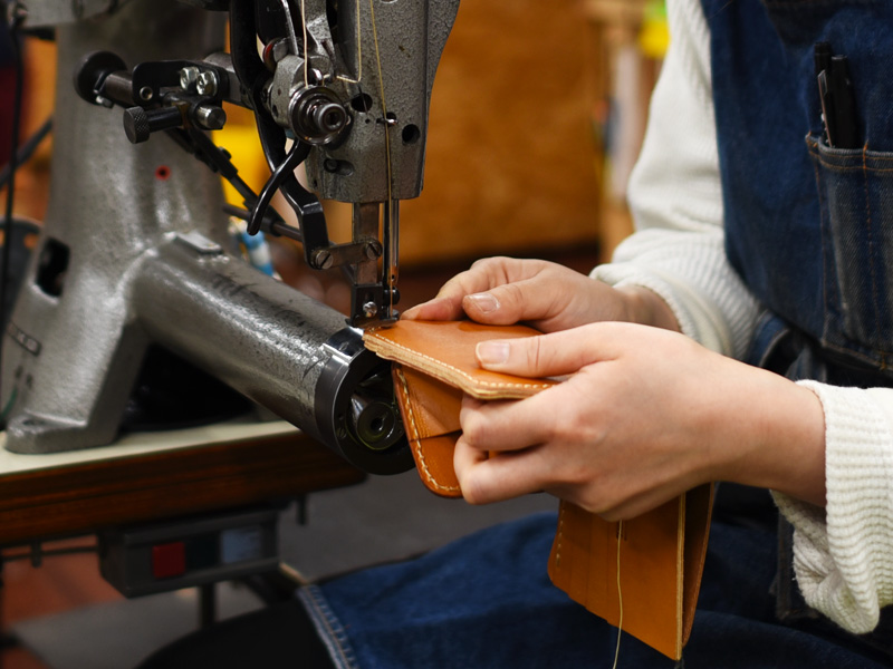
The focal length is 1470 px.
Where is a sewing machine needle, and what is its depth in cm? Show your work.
Pixel: (391, 252)
Endpoints: (391, 317), (392, 199)
Size in pixels = √((392 - 391)² + (317 - 199)²) = 118 px
Real size ≈ 5.0 cm
Distance from the camera = focal length × real size / size in pixels = 1470 × 5.0 / 118 = 62.3 cm
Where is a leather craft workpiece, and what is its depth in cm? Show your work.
Pixel: (581, 532)
Endpoints: (380, 328), (691, 619)
Size in pixels = √((691 - 380)² + (619 - 328)²) = 426 px
Real size ≈ 16.9 cm
Distance from the camera = focal length × real size / size in pixels = 1470 × 16.9 / 426 = 58.3 cm
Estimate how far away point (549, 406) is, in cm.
52.4
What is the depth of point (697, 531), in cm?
57.6
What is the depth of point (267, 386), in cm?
63.8
